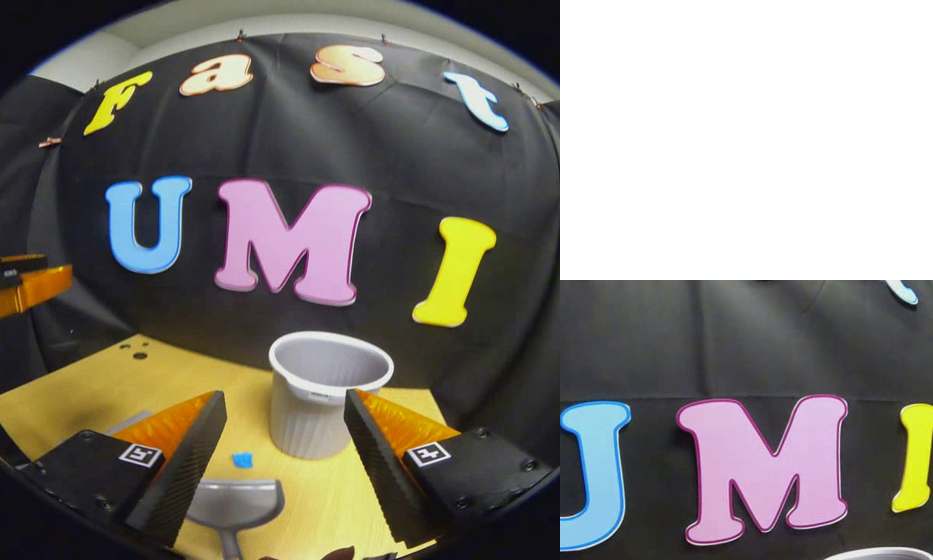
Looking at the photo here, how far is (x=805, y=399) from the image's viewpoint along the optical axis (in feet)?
2.09

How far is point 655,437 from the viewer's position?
0.54m

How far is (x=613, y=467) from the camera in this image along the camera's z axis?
19.59 inches

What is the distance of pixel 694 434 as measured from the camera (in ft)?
1.82

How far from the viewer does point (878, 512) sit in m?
0.67

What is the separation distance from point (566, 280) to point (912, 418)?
0.94 m

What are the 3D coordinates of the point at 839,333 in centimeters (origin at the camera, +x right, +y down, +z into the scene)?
(24.1, -24.4, 69.5)

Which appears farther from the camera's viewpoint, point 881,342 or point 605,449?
point 881,342

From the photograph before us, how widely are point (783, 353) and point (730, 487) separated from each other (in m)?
0.34

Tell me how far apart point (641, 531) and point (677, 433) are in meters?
0.23

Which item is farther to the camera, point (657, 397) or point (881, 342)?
point (881, 342)

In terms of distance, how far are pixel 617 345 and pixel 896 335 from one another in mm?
735

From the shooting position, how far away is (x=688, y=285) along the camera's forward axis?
0.60 meters

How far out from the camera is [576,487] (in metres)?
0.47

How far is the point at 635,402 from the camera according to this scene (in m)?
0.53

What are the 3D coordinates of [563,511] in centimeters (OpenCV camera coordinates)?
(-34.2, 19.5, 45.9)

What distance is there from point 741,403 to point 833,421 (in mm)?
218

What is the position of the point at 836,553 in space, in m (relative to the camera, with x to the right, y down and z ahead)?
(0.238, 0.349, 0.635)

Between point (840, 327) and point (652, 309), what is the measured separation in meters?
0.45

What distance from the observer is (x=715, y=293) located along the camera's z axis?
620 millimetres
